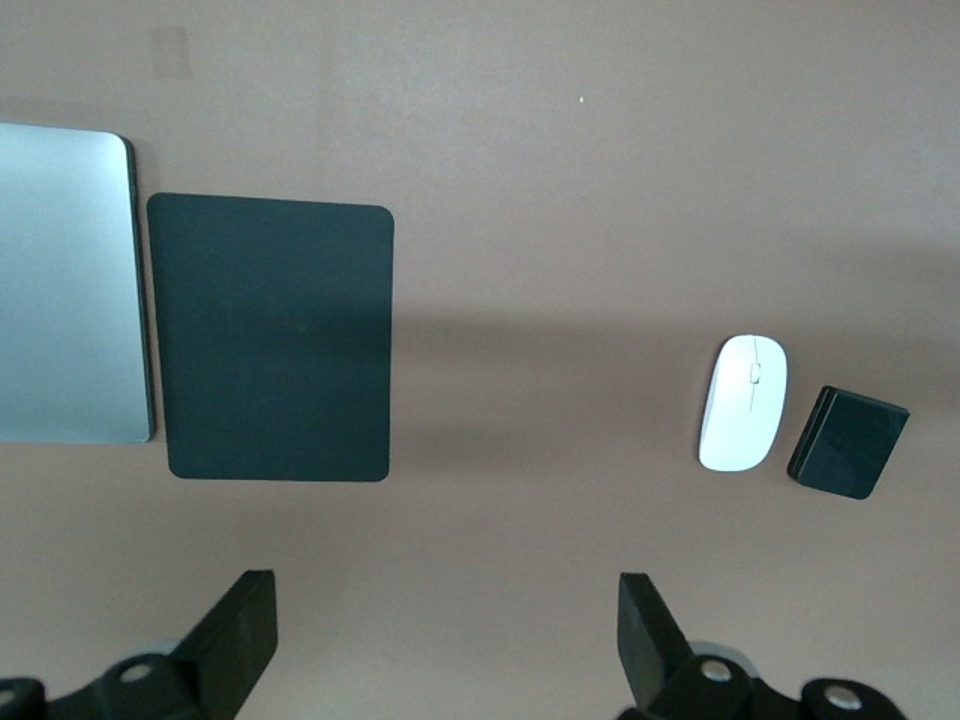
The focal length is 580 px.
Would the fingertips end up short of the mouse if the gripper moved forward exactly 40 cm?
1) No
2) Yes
1
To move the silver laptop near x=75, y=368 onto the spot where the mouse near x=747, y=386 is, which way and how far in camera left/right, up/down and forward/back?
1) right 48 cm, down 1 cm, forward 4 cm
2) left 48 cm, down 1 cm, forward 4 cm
1
